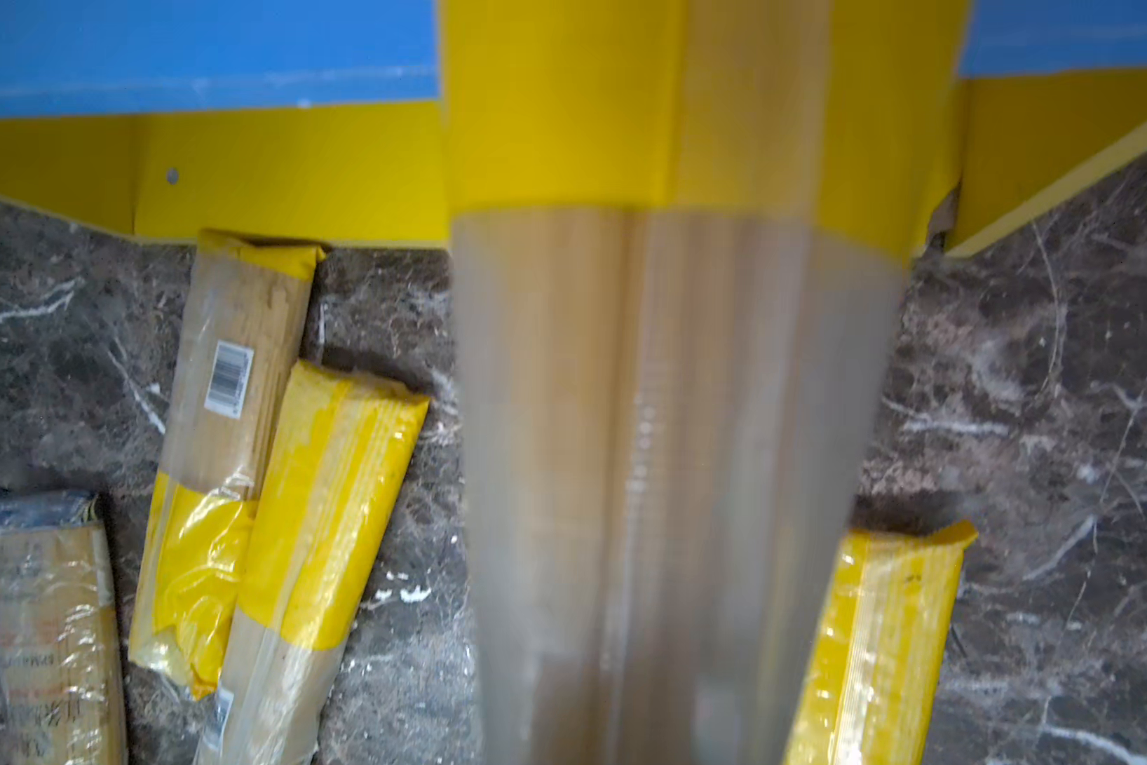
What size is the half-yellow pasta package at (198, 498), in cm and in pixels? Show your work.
Physical size ≈ 25.3 cm
Endpoints: (156, 670), (260, 247)
Size in pixels = sqrt((260 - 156)^2 + (670 - 247)^2) = 436 px
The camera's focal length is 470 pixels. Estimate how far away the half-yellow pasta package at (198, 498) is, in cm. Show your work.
Distance from the camera = focal length * physical size / size in pixels = 470 * 25.3 / 436 = 27.3 cm
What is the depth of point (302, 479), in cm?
27.0
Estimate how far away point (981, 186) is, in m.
0.209
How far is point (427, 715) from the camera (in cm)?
29.5
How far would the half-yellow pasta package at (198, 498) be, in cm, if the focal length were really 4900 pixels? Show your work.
Distance from the camera = focal length * physical size / size in pixels = 4900 * 25.3 / 436 = 284.3 cm
